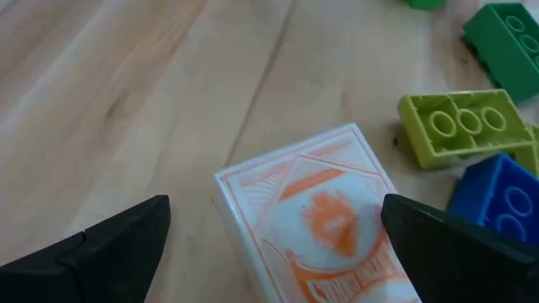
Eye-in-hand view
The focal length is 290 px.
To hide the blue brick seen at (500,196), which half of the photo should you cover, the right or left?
right
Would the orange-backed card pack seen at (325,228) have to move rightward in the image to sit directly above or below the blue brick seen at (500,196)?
yes
